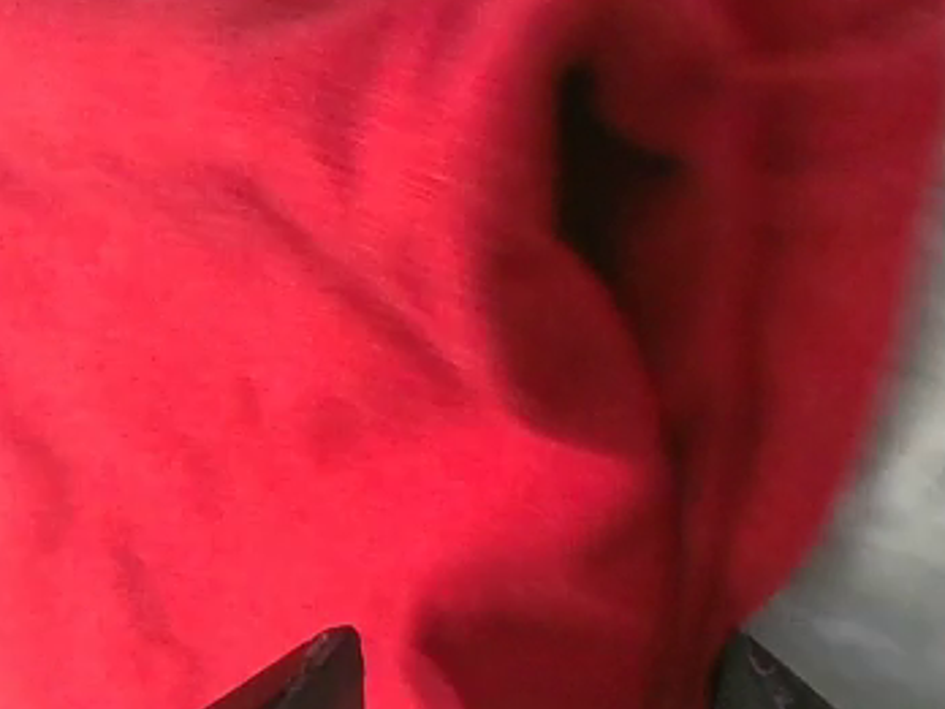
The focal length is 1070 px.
- Under 5 inches from my fingertips to the red cloth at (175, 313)? Yes or no?
- Yes
